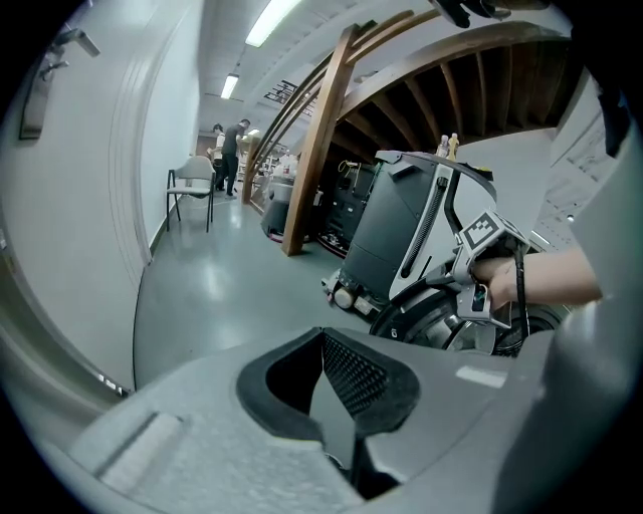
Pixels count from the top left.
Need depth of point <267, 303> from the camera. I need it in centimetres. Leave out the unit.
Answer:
92.6
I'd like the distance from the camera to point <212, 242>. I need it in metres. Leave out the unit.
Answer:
1.342
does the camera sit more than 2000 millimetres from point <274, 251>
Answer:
No.
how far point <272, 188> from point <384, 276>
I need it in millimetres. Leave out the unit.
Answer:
1382
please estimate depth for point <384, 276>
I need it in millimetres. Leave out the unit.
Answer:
811
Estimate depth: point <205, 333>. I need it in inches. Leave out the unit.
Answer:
24.5
